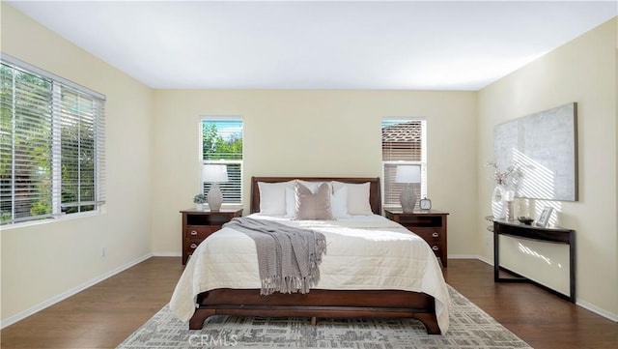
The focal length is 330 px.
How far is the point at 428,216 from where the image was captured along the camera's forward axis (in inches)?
188

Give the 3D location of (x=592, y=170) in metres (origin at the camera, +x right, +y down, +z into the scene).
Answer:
(2.63, -0.04, 3.09)

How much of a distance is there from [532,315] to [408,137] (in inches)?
117

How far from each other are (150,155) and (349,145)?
9.97 ft

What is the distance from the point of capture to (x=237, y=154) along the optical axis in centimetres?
519

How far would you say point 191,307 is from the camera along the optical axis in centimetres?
257

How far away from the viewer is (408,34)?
10.5 ft

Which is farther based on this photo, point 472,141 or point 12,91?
point 472,141

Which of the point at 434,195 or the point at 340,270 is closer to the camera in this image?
the point at 340,270

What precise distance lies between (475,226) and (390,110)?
2.22 m

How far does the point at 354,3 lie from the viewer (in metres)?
2.66

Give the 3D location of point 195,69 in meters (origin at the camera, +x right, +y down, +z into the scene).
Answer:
(-1.44, -1.33, 4.21)

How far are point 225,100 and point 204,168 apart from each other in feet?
3.72

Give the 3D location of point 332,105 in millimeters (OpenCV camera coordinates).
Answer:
(366, -1060, 5137)

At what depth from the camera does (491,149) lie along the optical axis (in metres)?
4.76

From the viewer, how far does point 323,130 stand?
16.8 feet

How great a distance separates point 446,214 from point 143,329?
3796 millimetres

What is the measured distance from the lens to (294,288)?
2.61m

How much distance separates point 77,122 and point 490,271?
526 cm

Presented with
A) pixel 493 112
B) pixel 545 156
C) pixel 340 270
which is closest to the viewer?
pixel 340 270

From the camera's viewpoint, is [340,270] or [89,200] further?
[89,200]

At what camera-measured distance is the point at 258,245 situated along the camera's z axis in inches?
105

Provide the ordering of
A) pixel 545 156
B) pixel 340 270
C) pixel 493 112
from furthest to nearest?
pixel 493 112 > pixel 545 156 > pixel 340 270
